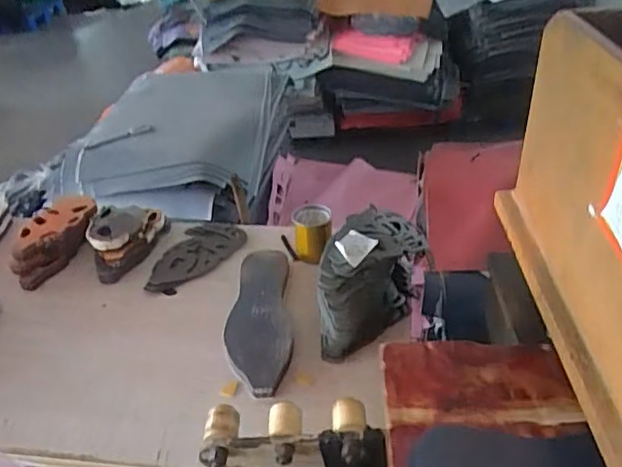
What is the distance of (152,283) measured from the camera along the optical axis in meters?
1.09

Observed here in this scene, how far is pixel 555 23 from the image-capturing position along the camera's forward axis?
637 millimetres

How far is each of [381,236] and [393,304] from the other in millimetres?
126

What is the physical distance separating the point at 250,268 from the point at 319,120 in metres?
1.95

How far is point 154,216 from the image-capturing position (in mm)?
1192

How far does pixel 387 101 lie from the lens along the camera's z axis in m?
2.75

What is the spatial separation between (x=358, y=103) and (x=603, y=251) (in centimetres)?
230.4

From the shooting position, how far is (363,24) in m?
2.58

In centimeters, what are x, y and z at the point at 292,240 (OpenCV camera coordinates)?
(-3.8, 1.5, 119.6)

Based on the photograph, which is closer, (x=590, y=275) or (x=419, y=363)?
(x=590, y=275)

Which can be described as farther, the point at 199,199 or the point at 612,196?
the point at 199,199

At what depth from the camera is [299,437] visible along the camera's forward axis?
0.66 m

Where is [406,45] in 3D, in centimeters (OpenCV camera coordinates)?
(39.4, -77.3, 237.3)

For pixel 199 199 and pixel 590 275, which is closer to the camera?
pixel 590 275

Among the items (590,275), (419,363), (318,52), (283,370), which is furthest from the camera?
(318,52)

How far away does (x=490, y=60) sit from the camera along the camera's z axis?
8.301ft

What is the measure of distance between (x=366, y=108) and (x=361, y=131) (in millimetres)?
163

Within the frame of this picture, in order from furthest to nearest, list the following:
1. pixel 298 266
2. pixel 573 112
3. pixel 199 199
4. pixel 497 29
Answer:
pixel 497 29 → pixel 199 199 → pixel 298 266 → pixel 573 112

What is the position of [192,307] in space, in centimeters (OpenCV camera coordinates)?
(-21.0, 13.0, 102.3)

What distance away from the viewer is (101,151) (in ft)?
6.59

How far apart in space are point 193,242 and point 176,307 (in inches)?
7.80

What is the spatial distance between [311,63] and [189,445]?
7.635 ft

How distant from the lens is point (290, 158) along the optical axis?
2418 mm
